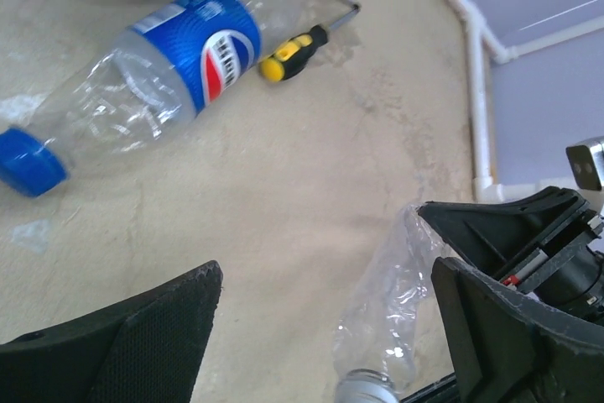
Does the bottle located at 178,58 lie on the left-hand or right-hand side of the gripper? Left
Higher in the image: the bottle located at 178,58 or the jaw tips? The bottle located at 178,58
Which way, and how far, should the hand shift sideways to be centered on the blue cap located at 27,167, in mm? Left 139 mm
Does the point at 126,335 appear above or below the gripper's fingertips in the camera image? Below
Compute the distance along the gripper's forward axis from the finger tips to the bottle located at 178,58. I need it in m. 0.117 m
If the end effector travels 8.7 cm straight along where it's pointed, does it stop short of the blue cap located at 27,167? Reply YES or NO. NO
